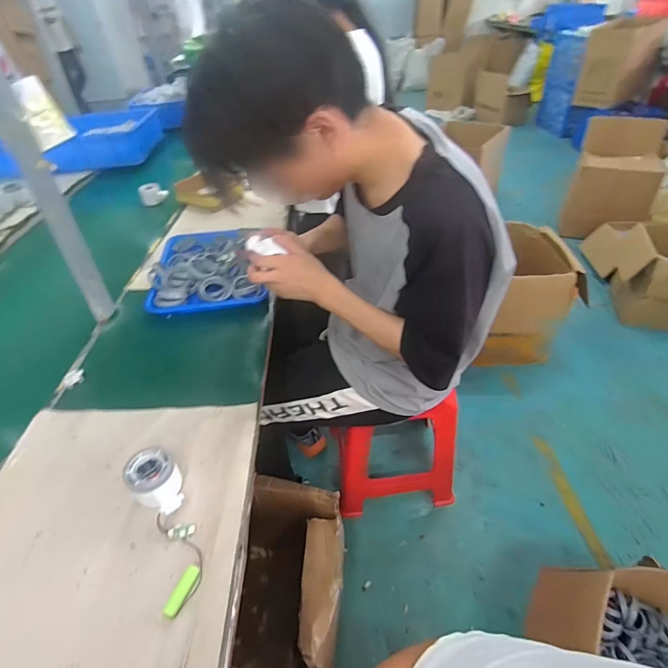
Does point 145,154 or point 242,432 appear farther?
point 145,154

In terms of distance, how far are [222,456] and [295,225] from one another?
90.3 centimetres

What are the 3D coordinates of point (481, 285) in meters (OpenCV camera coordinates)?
(0.227, -0.075, 0.627)

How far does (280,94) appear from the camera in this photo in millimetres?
490

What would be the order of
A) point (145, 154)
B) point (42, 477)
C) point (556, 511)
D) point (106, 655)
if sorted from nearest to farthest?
1. point (106, 655)
2. point (42, 477)
3. point (556, 511)
4. point (145, 154)

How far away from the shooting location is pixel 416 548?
119.3cm

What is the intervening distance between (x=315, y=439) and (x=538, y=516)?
747 millimetres

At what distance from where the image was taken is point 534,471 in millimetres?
1361

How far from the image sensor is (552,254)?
1762mm

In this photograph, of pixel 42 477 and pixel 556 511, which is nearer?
pixel 42 477

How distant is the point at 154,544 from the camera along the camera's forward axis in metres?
0.469

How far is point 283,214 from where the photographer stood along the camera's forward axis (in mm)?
1199

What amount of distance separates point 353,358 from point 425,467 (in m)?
0.695

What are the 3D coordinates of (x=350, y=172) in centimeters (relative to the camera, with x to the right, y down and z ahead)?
(2.3, -23.5, 58.7)

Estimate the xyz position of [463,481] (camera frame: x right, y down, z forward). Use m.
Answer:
(0.434, 0.498, 1.356)

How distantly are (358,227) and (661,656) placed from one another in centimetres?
109.2

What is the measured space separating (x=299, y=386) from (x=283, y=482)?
29.2 cm

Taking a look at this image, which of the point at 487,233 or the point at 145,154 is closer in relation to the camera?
the point at 487,233

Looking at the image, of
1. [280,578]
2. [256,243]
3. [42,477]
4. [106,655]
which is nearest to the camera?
[106,655]

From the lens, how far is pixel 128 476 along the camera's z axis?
483 millimetres

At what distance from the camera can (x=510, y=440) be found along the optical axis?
143.9cm

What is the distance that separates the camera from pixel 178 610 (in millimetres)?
408

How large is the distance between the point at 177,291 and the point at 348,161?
46.8 centimetres
